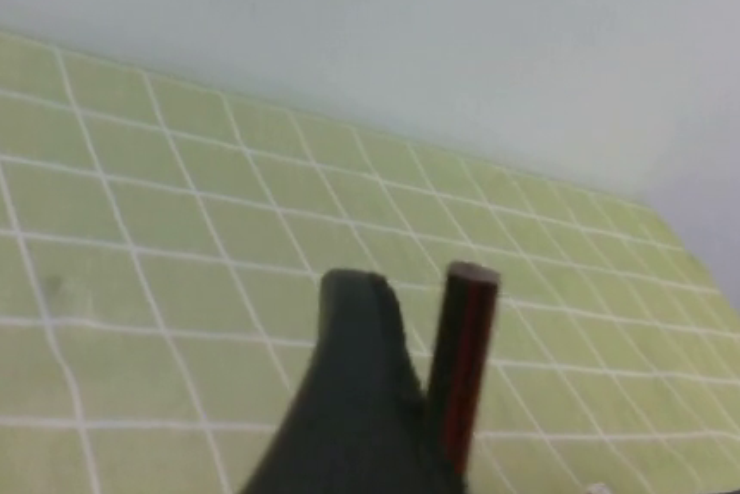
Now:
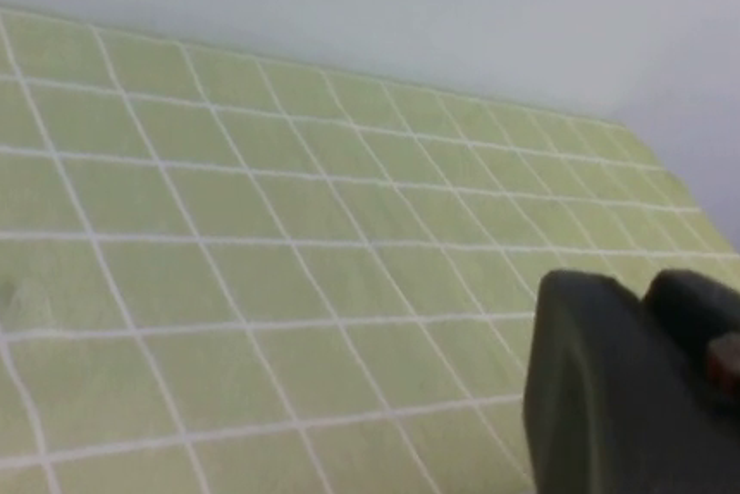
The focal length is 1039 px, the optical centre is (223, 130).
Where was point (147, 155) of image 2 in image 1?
[185, 185]
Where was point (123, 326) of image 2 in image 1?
[154, 325]
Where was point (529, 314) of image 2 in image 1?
[537, 364]
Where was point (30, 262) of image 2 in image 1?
[76, 263]
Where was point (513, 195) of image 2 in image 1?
[530, 257]
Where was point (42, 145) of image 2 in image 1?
[92, 167]
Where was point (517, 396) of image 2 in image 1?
[517, 434]
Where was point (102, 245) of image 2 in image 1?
[140, 256]
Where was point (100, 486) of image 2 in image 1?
[127, 454]
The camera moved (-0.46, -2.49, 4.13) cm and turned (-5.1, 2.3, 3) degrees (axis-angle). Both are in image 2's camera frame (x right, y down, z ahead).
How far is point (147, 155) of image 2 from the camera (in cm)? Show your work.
Same point in image 1: (185, 185)
Lens distortion: small
With the camera's turn undone = (185, 185) rotated by (5.1, -2.3, -3) degrees = (144, 96)
Disparity in y = 96 - 155 = -59 px
Pixels from centre = 96 - 130 = -34 px
Depth = (focal length * move down - pixels from centre * move ahead) / disparity = (1039 * (-2.49) - (-34) * 4.13) / (-59) = (-2587.11 - (-140.42)) / (-59) = -2446.69 / (-59) = 41.5 cm
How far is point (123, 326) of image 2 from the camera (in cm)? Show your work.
Same point in image 1: (154, 325)
Lens distortion: small
With the camera's turn undone = (154, 325) rotated by (5.1, -2.3, -3) degrees = (121, 235)
Disparity in y = 235 - 326 = -91 px
Pixels from centre = 235 - 130 = 105 px
Depth = (focal length * move down - pixels from centre * move ahead) / disparity = (1039 * (-2.49) - 105 * 4.13) / (-91) = (-2587.11 - 433.65) / (-91) = -3020.76 / (-91) = 33.2 cm
